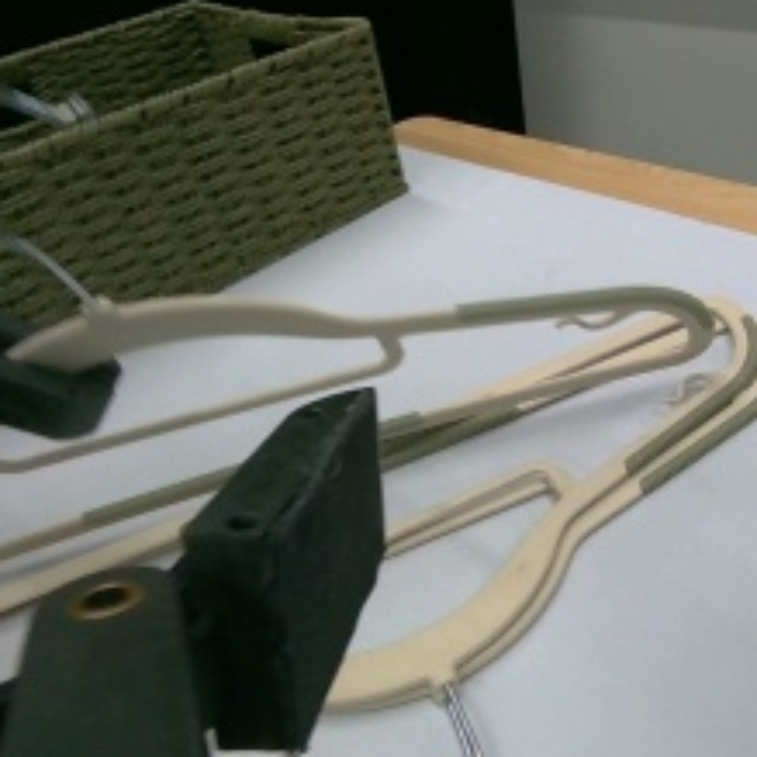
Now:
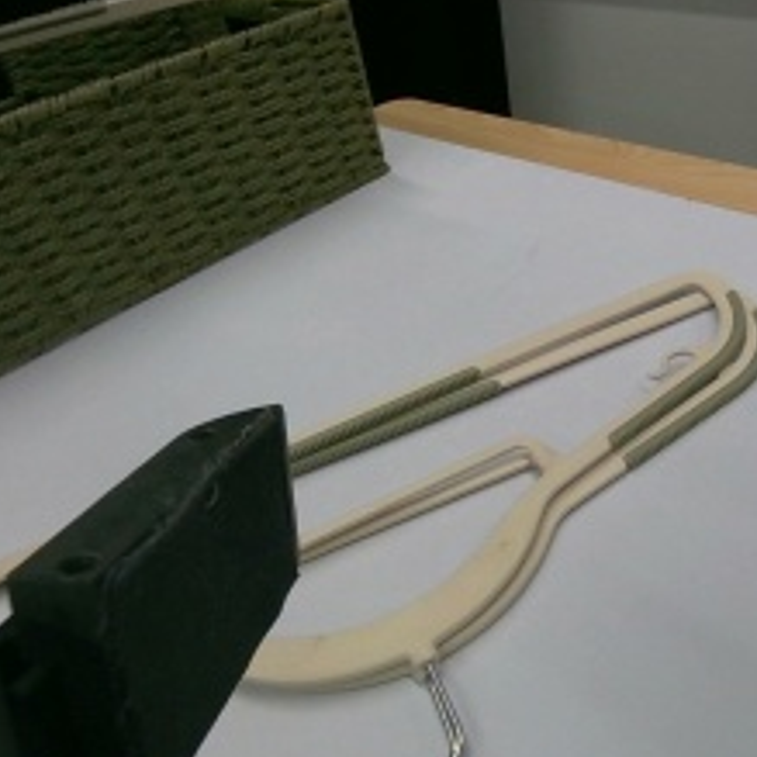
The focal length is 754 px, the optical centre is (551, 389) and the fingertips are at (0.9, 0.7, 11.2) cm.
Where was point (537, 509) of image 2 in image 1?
[554, 533]
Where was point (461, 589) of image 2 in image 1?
[480, 611]
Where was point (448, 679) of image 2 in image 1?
[467, 700]
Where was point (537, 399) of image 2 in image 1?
[555, 424]
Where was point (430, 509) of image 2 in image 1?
[446, 534]
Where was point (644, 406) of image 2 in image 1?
[661, 430]
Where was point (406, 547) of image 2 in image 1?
[424, 570]
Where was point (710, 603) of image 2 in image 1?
[724, 626]
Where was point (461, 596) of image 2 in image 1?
[480, 618]
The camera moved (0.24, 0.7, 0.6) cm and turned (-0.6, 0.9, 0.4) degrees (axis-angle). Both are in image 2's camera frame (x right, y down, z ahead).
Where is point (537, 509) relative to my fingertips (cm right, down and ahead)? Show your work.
In image 1: (554, 533)
Lens distortion: small
Corrected for the turn = (554, 533) rotated by (0.6, -0.9, -0.4) degrees = (543, 525)
Disparity in y = 525 - 509 = 16 px
Pixels from centre = 525 - 389 = 136 px
Depth = (focal length × move down - pixels from centre × move ahead) / disparity = (754 × 0.7 - 136 × 0.6) / 16 = (527.8 - 81.6) / 16 = 446.2 / 16 = 27.9 cm
Right of the camera = (x - centre x) × depth / focal length = (537 - 551) × 27.9 / 754 = -0.5 cm
Down from the camera = (y - centre y) × depth / focal length = (509 - 389) × 27.9 / 754 = 4.4 cm
Offset = (right, down, depth) - fingertips = (-0.5, 4.4, 27.9) - (0.9, 0.7, 11.2) = (-1.4, 3.7, 16.7) cm
Between the fingers? no
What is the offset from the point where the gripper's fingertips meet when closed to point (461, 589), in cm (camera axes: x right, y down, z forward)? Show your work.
In image 1: (480, 611)
Lens distortion: small, but there's too little parallax to triangulate reliably
Depth by eye ≈ 26.3 cm
Right of the camera = (x - centre x) × depth / focal length = (461 - 551) × 26.3 / 754 = -3.1 cm
Down from the camera = (y - centre y) × depth / focal length = (589 - 389) × 26.3 / 754 = 7.0 cm
Offset = (right, down, depth) - fingertips = (-3.1, 7.0, 26.3) - (0.9, 0.7, 11.2) = (-4.0, 6.3, 15.1) cm
Between the fingers? no
